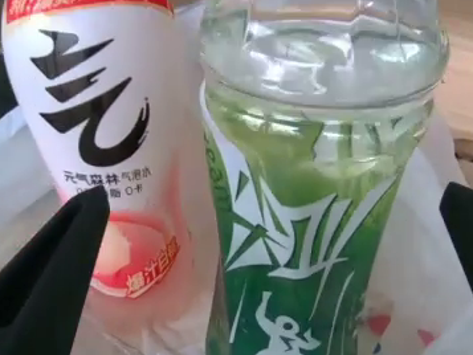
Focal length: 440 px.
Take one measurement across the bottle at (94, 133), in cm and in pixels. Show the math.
Actual size ≈ 6.0 cm
Edge pixels: (39, 145), (192, 112)
Apparent size = √((192 − 39)² + (145 − 112)²) = 157 px
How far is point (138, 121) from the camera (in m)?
0.157
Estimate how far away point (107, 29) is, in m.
0.138
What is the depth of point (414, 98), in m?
0.098
